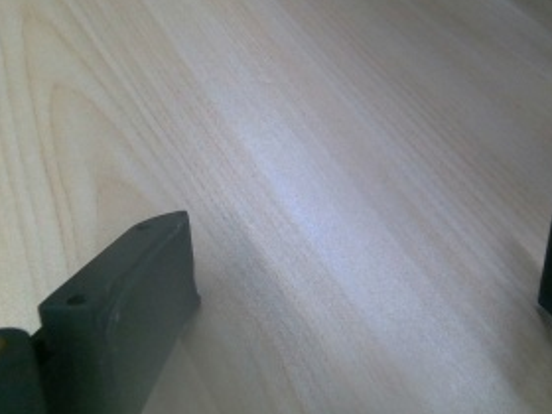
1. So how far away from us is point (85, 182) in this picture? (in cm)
Approx. 12.6 cm.
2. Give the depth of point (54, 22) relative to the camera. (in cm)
Approx. 16.1 cm.
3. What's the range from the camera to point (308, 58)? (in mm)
Approx. 140 mm.
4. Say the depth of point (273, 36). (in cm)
Approx. 14.6 cm.
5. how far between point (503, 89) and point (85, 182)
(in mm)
Approx. 125 mm.
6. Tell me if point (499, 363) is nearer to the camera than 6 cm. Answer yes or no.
No.
